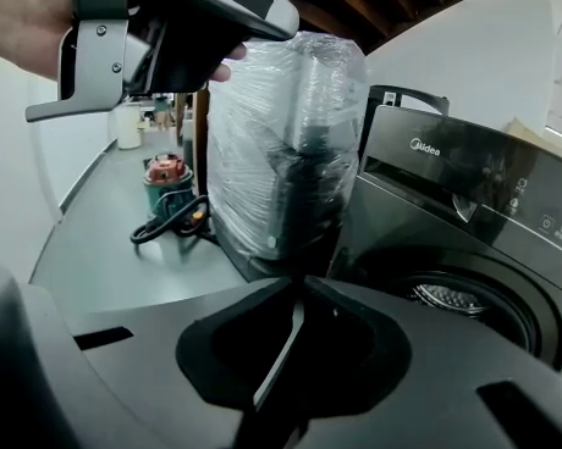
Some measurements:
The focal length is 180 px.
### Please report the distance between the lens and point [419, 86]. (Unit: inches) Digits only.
37.0

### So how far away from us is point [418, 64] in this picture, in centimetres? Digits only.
85.4

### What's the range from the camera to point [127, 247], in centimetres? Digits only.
96.3

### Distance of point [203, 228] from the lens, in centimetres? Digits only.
114.9

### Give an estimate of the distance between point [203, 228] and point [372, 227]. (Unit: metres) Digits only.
1.064

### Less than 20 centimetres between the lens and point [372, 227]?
No

